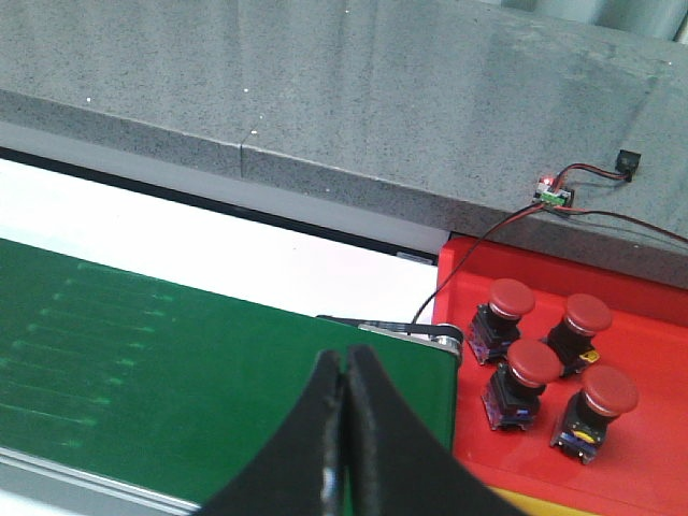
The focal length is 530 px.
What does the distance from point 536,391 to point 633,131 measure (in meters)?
0.408

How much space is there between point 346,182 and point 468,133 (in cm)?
16.8

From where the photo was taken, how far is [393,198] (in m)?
0.509

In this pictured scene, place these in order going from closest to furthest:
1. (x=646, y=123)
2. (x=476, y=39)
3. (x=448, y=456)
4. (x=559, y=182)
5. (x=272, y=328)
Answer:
1. (x=448, y=456)
2. (x=272, y=328)
3. (x=559, y=182)
4. (x=646, y=123)
5. (x=476, y=39)

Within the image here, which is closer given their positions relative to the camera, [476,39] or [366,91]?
[366,91]

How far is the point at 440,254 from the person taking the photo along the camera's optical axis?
0.536 meters

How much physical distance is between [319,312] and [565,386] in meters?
0.225

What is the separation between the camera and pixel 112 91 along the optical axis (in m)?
0.556

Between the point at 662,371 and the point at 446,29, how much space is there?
0.576m

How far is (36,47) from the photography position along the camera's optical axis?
60.7 cm

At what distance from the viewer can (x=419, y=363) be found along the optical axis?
379mm

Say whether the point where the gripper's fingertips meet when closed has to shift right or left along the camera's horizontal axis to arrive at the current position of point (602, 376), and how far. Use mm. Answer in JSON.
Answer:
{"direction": "right", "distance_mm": 183}

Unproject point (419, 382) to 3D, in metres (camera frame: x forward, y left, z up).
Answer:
(0.368, -0.055, -0.095)

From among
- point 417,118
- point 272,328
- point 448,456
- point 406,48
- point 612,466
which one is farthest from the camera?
point 406,48

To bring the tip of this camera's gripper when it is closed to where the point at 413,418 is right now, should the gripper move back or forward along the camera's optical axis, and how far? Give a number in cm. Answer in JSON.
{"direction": "back", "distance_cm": 3.3}

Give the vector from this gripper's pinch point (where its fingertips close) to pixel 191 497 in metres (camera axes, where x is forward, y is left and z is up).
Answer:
(0.179, 0.085, -0.107)

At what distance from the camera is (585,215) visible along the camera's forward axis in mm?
495

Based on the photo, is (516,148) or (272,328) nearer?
(272,328)

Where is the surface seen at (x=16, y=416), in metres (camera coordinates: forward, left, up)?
(0.316, 0.192, -0.101)

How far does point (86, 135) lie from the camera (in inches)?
21.54

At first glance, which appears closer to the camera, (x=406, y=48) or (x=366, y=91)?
(x=366, y=91)

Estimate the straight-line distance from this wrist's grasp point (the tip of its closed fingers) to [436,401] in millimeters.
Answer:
260

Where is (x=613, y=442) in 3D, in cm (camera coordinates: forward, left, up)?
(42.8, -21.9, -15.8)

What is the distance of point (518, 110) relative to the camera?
2.127ft

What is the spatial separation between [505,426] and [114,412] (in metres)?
0.287

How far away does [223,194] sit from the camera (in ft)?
1.878

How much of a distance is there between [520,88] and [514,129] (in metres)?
0.116
